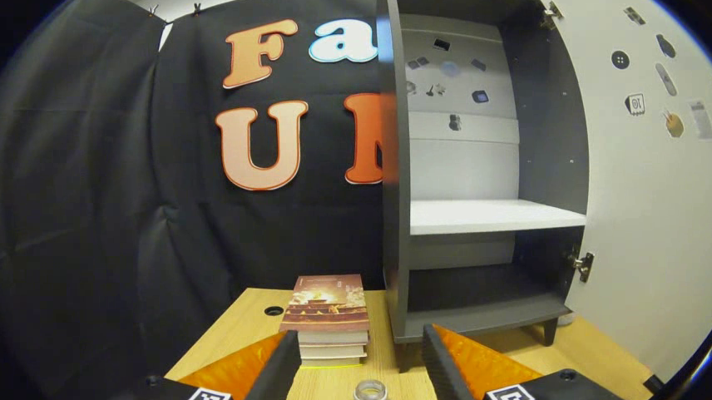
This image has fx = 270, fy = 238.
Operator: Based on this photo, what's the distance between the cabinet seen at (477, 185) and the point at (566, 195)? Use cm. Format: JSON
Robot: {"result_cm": 24.6}
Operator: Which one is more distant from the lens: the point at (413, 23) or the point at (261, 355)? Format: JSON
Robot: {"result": "point at (413, 23)"}
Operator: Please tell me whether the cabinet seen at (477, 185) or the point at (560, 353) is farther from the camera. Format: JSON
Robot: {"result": "cabinet seen at (477, 185)"}
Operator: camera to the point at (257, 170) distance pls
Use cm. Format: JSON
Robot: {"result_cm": 83.7}
